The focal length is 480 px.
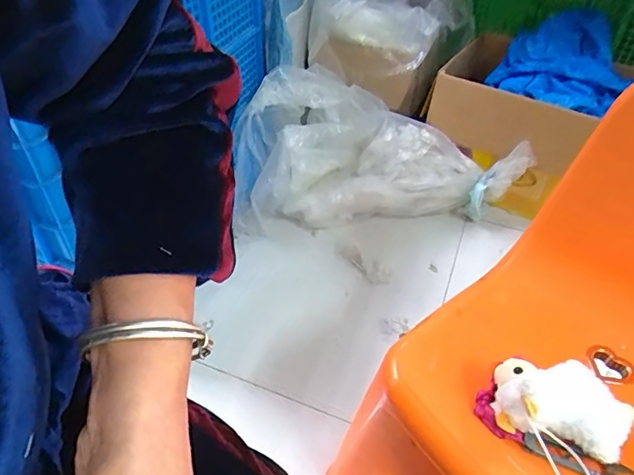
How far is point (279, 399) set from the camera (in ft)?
2.65

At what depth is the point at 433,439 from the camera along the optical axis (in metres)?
0.43

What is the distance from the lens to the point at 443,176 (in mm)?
1060

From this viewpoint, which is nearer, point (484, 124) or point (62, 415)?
point (62, 415)

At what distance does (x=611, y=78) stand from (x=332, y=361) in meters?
0.82

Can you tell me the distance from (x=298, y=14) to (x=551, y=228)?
2.441ft

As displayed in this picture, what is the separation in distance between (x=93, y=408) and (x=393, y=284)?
827mm

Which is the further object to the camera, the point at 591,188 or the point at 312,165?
the point at 312,165

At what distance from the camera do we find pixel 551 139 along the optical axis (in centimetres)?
106.1

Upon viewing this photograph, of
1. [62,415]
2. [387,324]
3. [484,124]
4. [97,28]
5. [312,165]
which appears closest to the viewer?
[97,28]

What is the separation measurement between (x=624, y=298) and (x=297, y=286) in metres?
0.60

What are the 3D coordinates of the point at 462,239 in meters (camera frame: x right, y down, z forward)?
(0.344, 0.004, 1.132)

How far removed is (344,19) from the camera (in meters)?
1.06

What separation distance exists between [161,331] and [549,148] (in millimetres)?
1081

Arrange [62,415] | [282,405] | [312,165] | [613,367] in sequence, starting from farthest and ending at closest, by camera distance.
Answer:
[312,165], [282,405], [613,367], [62,415]

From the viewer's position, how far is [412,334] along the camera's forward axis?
1.737 feet

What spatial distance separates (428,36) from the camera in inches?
42.82

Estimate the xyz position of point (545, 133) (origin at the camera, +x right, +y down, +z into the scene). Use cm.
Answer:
(50.6, -23.2, 106.0)

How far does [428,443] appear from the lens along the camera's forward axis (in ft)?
1.43

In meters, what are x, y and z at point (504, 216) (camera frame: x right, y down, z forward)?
(0.448, -0.049, 1.140)

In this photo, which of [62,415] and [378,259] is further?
[378,259]

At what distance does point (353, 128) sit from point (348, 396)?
20.81 inches

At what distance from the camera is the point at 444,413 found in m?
0.45
